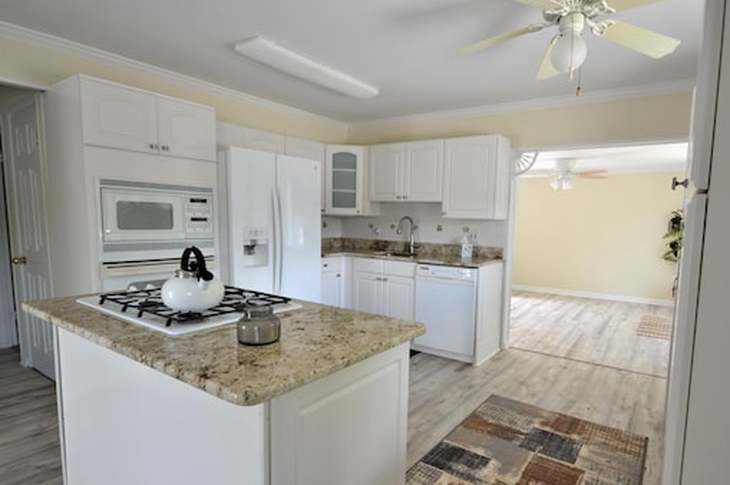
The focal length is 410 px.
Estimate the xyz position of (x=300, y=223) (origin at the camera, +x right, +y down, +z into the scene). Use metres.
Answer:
(-0.56, -0.17, 3.73)

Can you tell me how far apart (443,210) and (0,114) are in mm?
3768

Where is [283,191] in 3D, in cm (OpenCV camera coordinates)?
(-69, -43, 360)

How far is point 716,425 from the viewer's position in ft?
1.98

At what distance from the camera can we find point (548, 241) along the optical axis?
7454mm

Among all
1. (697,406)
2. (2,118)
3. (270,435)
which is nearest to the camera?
(697,406)

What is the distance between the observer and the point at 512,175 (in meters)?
3.94

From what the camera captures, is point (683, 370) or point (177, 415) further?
point (177, 415)

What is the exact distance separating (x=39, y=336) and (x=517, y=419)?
147 inches

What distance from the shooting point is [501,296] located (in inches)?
159

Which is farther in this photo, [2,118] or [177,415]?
[2,118]

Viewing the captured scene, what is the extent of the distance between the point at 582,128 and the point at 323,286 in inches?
114

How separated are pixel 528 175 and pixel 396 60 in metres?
5.16

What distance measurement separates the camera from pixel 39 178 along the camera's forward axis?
3170mm

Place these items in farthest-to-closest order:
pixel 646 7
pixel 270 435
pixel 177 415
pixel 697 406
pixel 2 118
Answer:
pixel 2 118, pixel 646 7, pixel 177 415, pixel 270 435, pixel 697 406

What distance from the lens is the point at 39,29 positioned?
2817 millimetres

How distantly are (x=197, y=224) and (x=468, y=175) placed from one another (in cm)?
240

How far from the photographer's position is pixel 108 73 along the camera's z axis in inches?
126

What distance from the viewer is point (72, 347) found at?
1.74 m

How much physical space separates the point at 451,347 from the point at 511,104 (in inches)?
94.6

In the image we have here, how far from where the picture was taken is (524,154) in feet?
13.1

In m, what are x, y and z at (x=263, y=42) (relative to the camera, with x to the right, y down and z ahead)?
(-0.63, -1.26, 2.72)

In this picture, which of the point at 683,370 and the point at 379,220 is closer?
the point at 683,370
